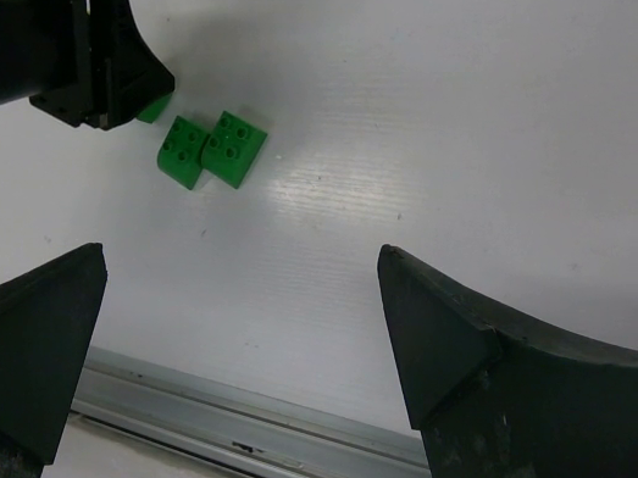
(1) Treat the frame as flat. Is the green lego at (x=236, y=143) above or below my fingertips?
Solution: The green lego at (x=236, y=143) appears above the fingertips in the frame.
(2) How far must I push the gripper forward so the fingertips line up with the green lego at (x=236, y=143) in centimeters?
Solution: 16.5 centimeters more.
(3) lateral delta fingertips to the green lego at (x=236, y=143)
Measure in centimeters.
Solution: Probably 1.1 centimeters left.
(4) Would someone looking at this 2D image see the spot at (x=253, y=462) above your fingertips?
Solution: No.
